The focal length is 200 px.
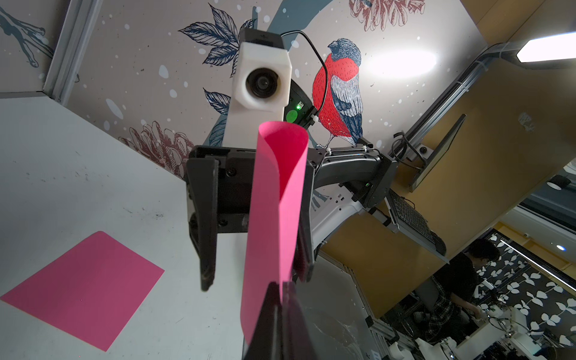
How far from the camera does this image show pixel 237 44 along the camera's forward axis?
617mm

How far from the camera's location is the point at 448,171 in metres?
0.85

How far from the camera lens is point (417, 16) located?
2.024 feet

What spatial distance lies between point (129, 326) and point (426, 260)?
123.8 cm

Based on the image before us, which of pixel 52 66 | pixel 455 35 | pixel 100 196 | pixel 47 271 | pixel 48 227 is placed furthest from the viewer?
pixel 455 35

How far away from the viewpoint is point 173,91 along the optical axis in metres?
0.65

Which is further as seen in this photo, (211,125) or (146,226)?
(211,125)

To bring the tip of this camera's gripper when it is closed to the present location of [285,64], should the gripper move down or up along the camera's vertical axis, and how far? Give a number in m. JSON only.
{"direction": "up", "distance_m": 0.112}

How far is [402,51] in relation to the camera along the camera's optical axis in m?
0.65

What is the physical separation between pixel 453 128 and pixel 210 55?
748 millimetres

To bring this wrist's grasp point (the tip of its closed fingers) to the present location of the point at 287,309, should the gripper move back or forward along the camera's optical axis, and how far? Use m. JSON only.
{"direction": "back", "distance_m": 0.020}

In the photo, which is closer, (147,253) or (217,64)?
(147,253)

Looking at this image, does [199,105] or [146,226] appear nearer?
[146,226]

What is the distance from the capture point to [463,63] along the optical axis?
2.205 feet

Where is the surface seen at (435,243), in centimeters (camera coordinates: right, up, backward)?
(60.4, -25.4, -80.9)

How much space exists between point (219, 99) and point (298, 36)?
31.0 centimetres

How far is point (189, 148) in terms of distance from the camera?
724 mm

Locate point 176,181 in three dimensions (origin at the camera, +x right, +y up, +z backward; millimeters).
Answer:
(-351, -18, -656)

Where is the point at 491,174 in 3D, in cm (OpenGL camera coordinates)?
(88.7, 0.7, -86.3)

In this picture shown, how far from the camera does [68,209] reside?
1.268ft

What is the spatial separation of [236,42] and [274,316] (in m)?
0.71

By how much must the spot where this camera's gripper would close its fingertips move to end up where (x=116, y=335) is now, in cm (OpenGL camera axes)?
(-25.0, -17.3, -20.5)

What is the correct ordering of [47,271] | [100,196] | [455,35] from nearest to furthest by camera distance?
1. [47,271]
2. [100,196]
3. [455,35]

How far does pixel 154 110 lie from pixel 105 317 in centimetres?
56.8

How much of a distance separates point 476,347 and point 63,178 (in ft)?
4.38

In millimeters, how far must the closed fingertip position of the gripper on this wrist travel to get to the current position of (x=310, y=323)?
573

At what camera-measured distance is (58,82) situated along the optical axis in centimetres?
60.8
